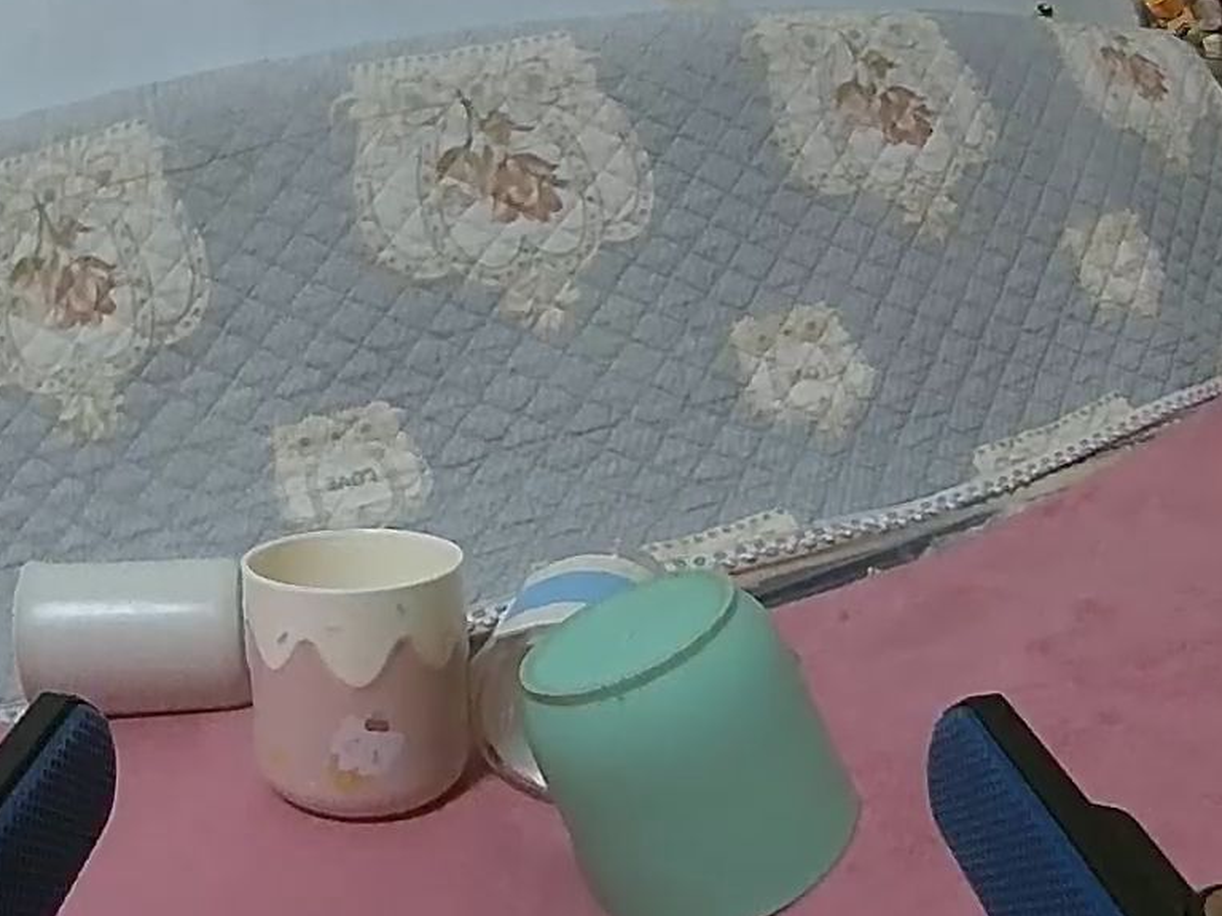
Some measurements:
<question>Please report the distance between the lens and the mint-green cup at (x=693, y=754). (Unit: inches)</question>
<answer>10 inches</answer>
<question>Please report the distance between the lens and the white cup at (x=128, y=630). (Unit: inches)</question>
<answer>16 inches</answer>
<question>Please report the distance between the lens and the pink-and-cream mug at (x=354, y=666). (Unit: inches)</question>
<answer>13 inches</answer>
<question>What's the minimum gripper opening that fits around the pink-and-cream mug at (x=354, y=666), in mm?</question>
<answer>80 millimetres</answer>
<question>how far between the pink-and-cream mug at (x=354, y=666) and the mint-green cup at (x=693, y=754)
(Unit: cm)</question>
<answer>12 centimetres</answer>
